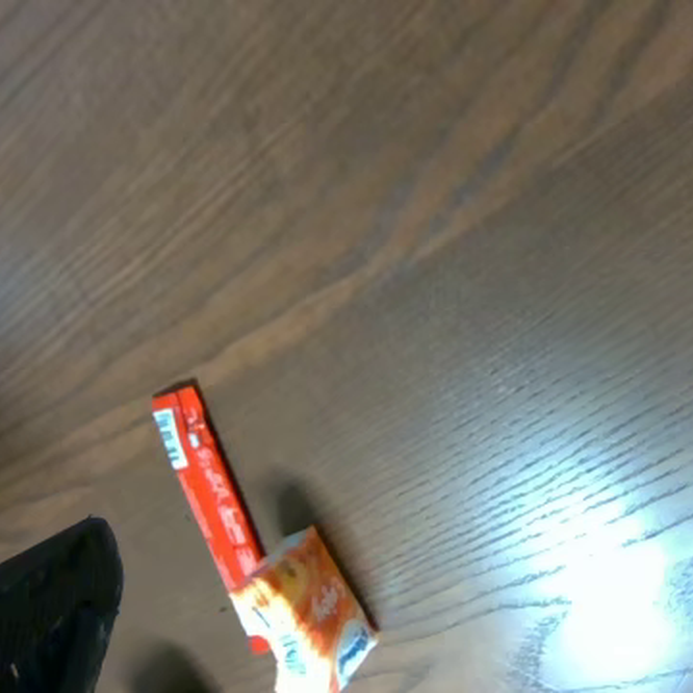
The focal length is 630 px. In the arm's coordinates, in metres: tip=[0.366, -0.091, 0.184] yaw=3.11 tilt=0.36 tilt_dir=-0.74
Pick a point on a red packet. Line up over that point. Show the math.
Red packet: pixel (191, 445)
Spot straight below the gripper: (547, 340)
Error right in the image ≈ -0.186 m
Error up in the image ≈ -0.068 m
Image right, in the arm's axes = (cos(yaw), sin(yaw)) = (cos(3.11), sin(3.11)) = (-1.000, 0.032)
Image up, in the arm's axes = (-sin(yaw), cos(yaw)) = (-0.032, -1.000)
Move = error right × image right + error up × image up = -0.186 × (-1.000, 0.032) + (-0.068) × (-0.032, -1.000) = (0.188, 0.062) m
New position = tip + move = (0.366, -0.091) + (0.188, 0.062) = (0.554, -0.029) m
Distance to move = √(0.188² + 0.062²) = 0.198 m
Already lined up (within 0.02 m)? 0.198 ≥ 0.02, so no
